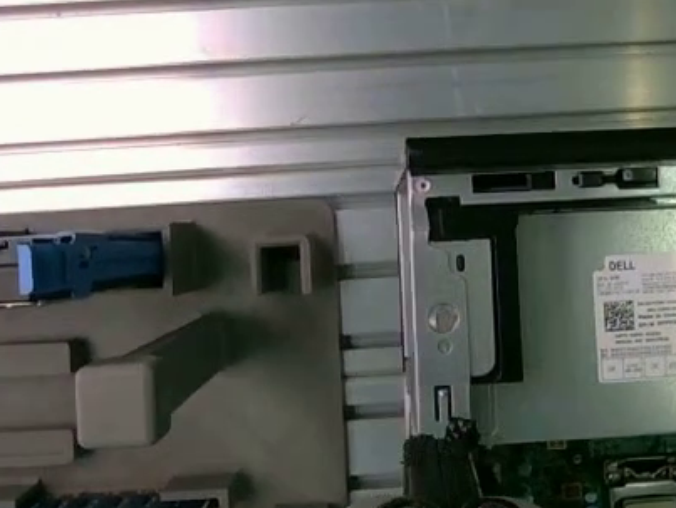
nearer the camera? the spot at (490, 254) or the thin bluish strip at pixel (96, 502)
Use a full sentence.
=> When the spot at (490, 254) and the thin bluish strip at pixel (96, 502) are compared by distance to the camera, the closer is the spot at (490, 254).
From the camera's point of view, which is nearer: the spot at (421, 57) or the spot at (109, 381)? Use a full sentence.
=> Between the spot at (421, 57) and the spot at (109, 381), the lens is nearest to the spot at (109, 381).
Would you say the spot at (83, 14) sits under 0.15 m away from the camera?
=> Nope.
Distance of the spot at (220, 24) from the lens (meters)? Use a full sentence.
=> The camera is separated from the spot at (220, 24) by 0.377 m.
